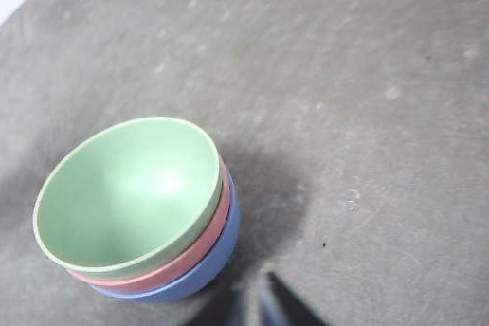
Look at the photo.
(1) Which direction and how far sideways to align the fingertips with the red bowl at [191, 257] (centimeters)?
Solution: 4.5 centimeters to the left
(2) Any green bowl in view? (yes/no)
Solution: yes
